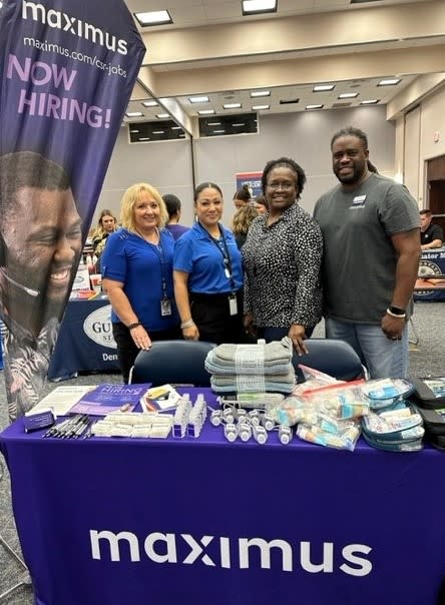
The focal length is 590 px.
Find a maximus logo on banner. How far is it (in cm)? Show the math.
Location: (228, 552)
Endpoints: (91, 544), (370, 562)
Span in pixels = sqrt((370 - 91)**2 + (562 - 544)**2) = 280 px
True span ~ 94.1 cm
Distance from the camera = focal length * true span / span in pixels = 590 * 94.1 / 280 = 198.3 cm
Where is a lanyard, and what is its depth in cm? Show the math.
Location: (224, 253)
Endpoints: (199, 222), (235, 290)
Span in pixels = sqrt((235 - 199)**2 + (290 - 222)**2) = 77 px
True span ~ 38.3 cm
Distance from the camera = focal length * true span / span in pixels = 590 * 38.3 / 77 = 293.5 cm
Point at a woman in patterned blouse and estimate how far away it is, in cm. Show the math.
Location: (282, 261)
Endpoints: (284, 157), (296, 350)
Span in pixels = sqrt((296 - 284)**2 + (350 - 157)**2) = 193 px
True span ~ 87.5 cm
Distance from the camera = focal length * true span / span in pixels = 590 * 87.5 / 193 = 267.5 cm
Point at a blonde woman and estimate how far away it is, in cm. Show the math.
Location: (139, 275)
Endpoints: (125, 382), (141, 183)
Span in pixels = sqrt((141 - 125)**2 + (382 - 183)**2) = 200 px
True span ~ 96.9 cm
Distance from the camera = focal length * true span / span in pixels = 590 * 96.9 / 200 = 285.9 cm
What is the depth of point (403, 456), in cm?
186.8
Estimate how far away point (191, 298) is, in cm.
300.3
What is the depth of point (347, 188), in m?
2.70
